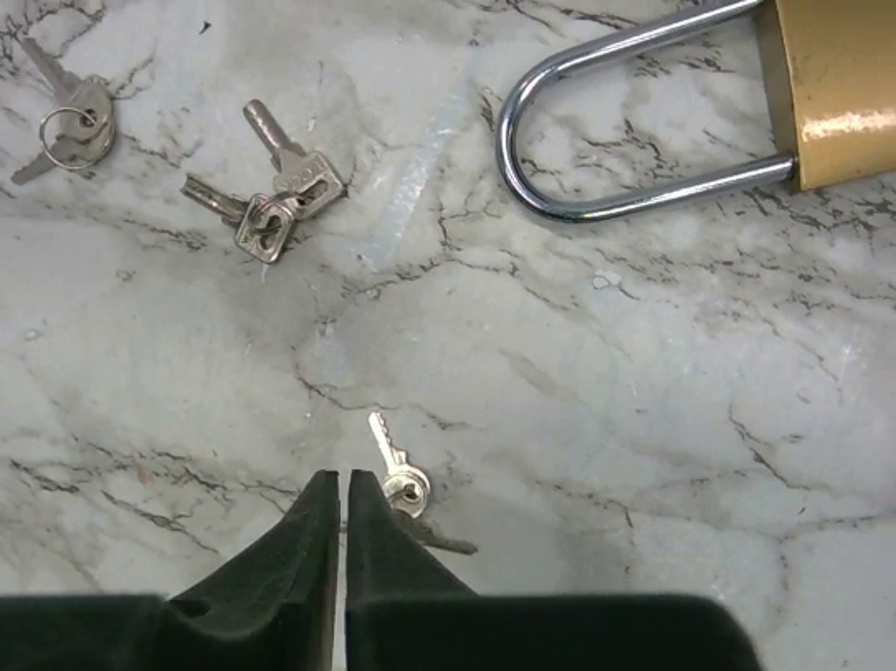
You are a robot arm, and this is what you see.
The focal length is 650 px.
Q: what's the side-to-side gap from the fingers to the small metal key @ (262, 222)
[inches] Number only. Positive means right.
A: -1.1
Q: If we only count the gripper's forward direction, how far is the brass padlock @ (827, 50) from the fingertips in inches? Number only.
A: 2.9
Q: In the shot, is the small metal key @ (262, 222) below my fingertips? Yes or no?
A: No
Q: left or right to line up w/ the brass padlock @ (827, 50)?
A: right
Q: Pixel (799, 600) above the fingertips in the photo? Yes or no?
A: No
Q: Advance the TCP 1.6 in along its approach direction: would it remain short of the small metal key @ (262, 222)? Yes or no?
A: Yes
